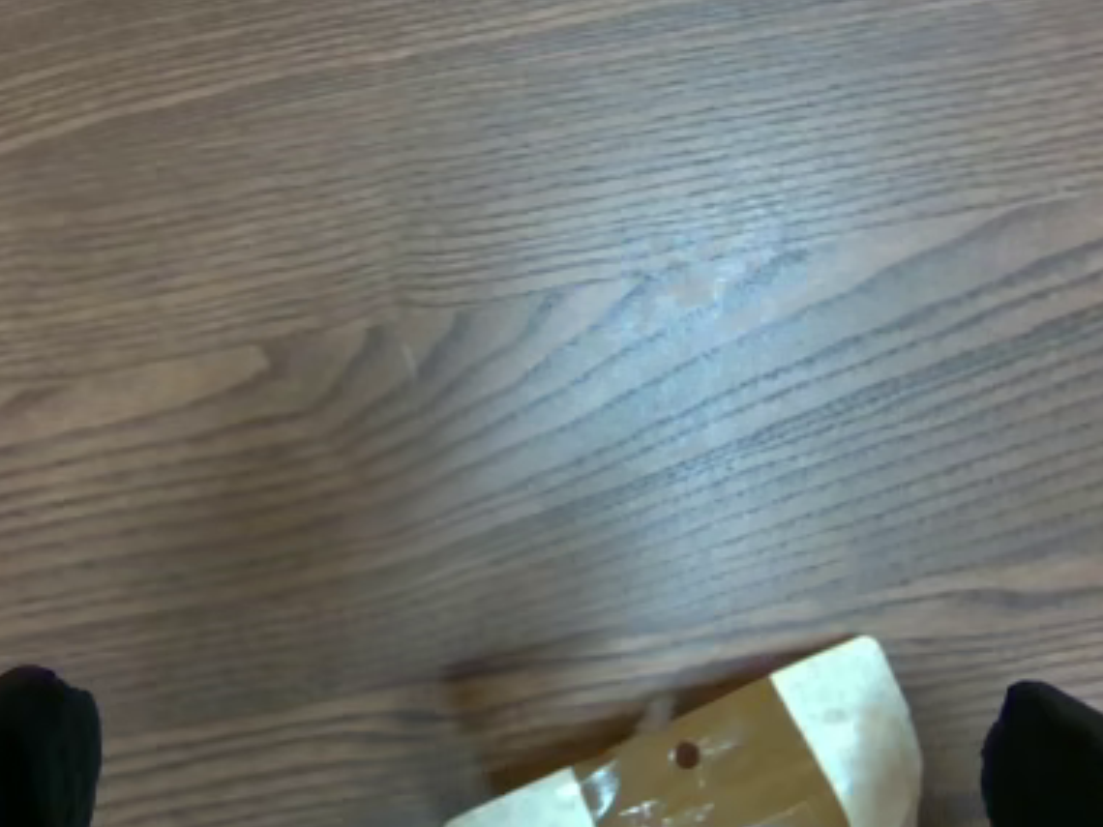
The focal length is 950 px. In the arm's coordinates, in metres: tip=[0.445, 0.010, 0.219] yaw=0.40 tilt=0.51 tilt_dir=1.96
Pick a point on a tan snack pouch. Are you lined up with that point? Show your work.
Tan snack pouch: at (744, 811)
Spot straight below the gripper: (523, 528)
Gap right in the image ≈ 0.065 m
Gap up in the image ≈ -0.076 m
Image right, in the arm's axes = (cos(yaw), sin(yaw)) = (cos(0.40), sin(0.40)) = (0.921, 0.389)
Image up, in the arm's axes = (-sin(yaw), cos(yaw)) = (-0.389, 0.921)
Move = gap right × image right + gap up × image up = 0.065 × (0.921, 0.389) + (-0.076) × (-0.389, 0.921) = (0.089, -0.045) m
Target = tip + move = (0.445, 0.010) + (0.089, -0.045) = (0.534, -0.035) m
Distance to move = √(0.089² + (-0.045)²) = 0.100 m
Lined up (within 0.02 m)? 0.100 ≥ 0.02, so no
